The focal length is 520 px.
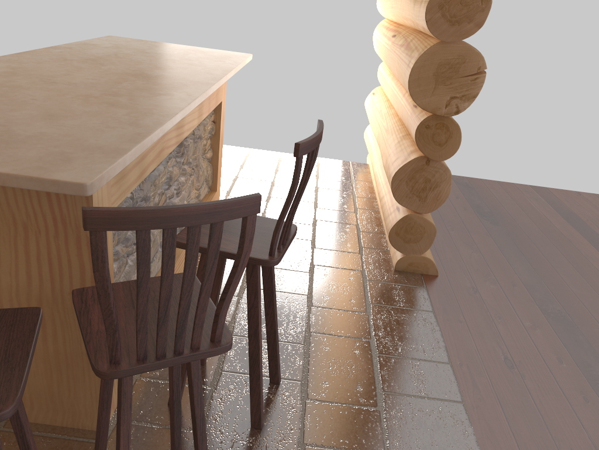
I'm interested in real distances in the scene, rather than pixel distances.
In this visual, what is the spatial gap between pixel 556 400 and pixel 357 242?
1878 mm

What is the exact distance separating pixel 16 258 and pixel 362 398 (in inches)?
65.7

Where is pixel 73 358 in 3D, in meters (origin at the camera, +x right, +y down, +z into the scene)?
(-0.89, 0.52, 2.04)

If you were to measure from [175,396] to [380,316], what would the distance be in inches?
65.5

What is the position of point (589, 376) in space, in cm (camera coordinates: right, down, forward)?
(164, 86, 294)

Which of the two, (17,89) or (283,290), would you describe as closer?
(17,89)

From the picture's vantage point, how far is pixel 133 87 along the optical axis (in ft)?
8.30

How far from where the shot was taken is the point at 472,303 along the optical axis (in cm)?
351

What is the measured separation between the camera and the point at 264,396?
2485 mm

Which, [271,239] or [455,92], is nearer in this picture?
[271,239]

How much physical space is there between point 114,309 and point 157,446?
3.84 ft

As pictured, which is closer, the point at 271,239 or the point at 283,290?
the point at 271,239

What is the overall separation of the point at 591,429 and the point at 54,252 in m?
2.58

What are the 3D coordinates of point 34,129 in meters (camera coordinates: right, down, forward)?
(-0.88, -0.32, 1.72)

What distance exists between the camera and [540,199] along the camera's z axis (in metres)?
5.76

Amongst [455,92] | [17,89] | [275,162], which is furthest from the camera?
[275,162]

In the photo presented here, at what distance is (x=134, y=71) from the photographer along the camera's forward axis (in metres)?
2.91

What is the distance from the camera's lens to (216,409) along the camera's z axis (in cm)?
238

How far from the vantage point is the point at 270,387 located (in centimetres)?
255

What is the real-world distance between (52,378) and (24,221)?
689 millimetres

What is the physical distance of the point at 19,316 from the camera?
4.80 feet

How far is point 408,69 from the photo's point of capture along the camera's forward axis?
323 cm

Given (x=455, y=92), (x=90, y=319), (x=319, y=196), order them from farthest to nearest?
(x=319, y=196) > (x=455, y=92) > (x=90, y=319)
